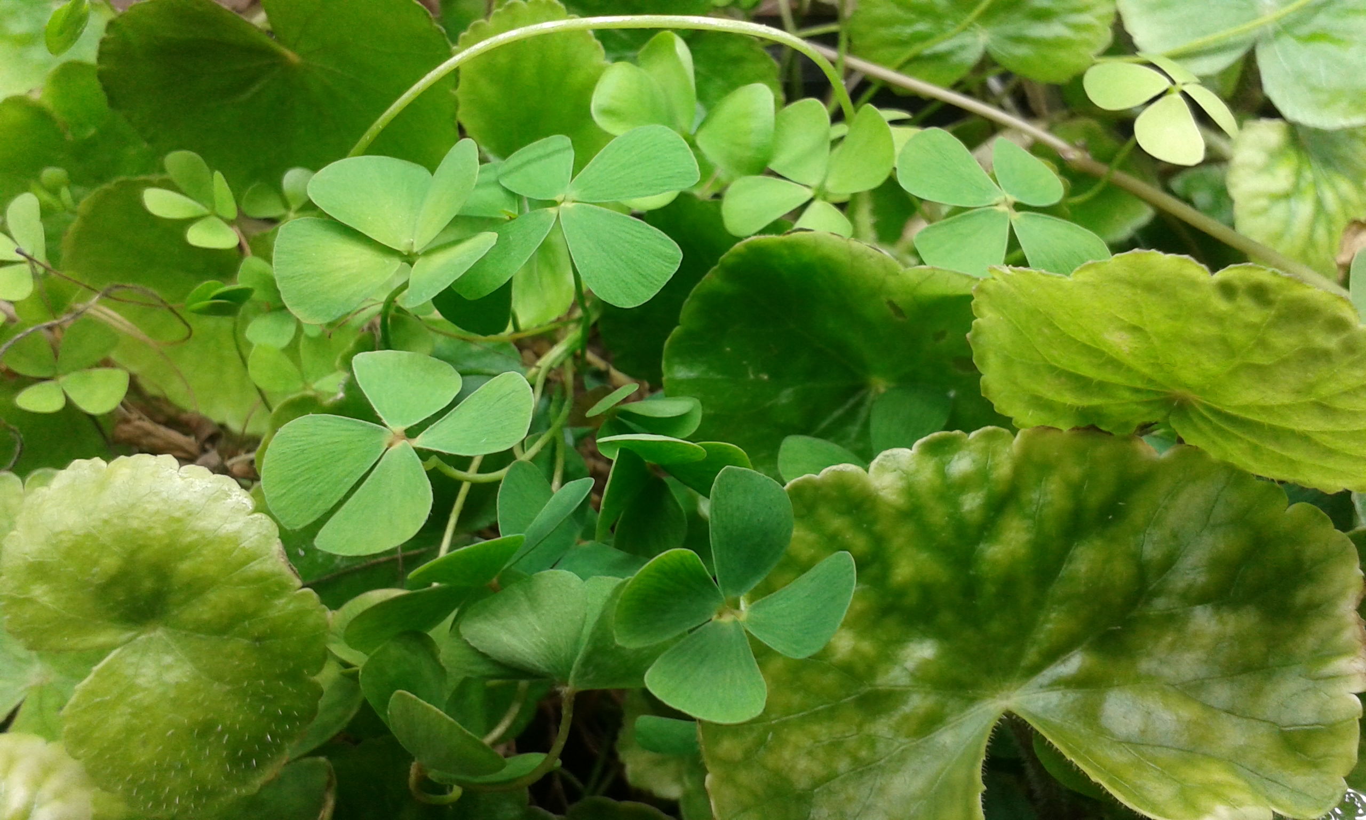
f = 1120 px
From the lens, the round scalloped leaf at 817,343 is about one hundred eighty-one millimetres away.
In the comparison between the arching green stem at 605,22 and the curved vine stem at 1100,171, the closer to the camera is the arching green stem.
The heart-shaped leaf at 637,167 sits one hundred sixty-two millimetres from the camera.
